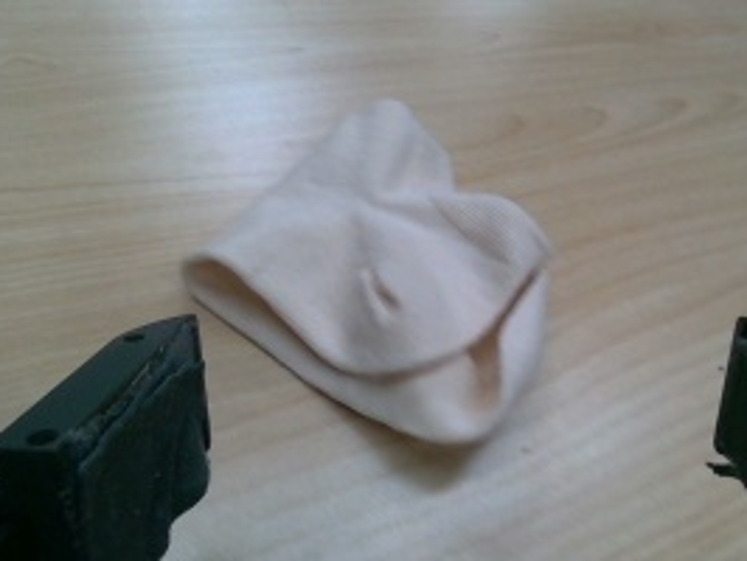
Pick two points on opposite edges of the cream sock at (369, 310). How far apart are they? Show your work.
Actual size: about 7.1 cm
Edges: (308, 381), (473, 193)
Apparent size = sqrt((473 - 308)^2 + (381 - 193)^2) = 250 px
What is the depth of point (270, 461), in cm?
14.2
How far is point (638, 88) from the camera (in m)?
0.281
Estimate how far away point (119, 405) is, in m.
0.071
